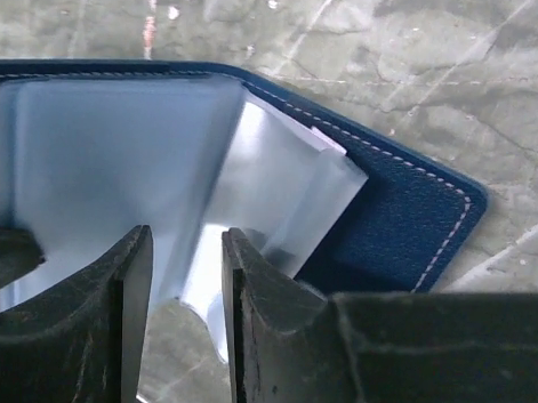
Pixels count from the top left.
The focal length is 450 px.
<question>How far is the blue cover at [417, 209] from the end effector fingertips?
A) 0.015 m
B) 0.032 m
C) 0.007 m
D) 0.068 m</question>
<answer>D</answer>
